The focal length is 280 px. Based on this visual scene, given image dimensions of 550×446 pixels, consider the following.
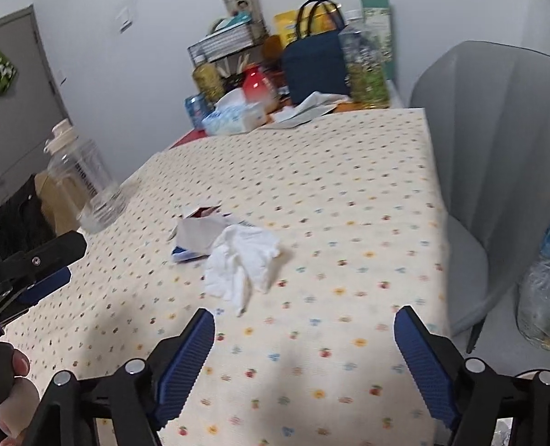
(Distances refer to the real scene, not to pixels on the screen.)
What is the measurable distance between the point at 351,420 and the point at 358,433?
11 mm

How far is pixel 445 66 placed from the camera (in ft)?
1.695

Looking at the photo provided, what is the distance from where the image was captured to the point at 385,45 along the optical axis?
713mm

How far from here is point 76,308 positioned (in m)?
0.312

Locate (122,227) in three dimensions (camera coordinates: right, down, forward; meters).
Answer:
(-0.274, 0.006, 0.450)

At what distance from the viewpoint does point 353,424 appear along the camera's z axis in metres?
0.135

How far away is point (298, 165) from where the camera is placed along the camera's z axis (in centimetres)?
41.9

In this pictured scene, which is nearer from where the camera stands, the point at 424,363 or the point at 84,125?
the point at 424,363

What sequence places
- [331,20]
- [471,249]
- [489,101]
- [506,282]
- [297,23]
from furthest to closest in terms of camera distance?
[331,20], [297,23], [471,249], [489,101], [506,282]

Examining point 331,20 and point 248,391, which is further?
point 331,20

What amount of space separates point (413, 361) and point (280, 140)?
48.9cm

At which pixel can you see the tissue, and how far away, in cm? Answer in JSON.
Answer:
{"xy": [240, 261], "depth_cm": 24.4}

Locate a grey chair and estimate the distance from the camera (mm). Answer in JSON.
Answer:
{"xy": [508, 159], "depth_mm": 409}

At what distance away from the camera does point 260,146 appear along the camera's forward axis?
0.532 metres

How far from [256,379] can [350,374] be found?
67 mm

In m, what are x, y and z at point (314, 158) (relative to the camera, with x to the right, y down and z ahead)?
(0.059, -0.099, 0.423)

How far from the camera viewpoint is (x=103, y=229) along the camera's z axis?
0.480 m

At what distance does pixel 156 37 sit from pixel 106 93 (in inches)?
19.50

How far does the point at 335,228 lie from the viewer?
28.4 centimetres
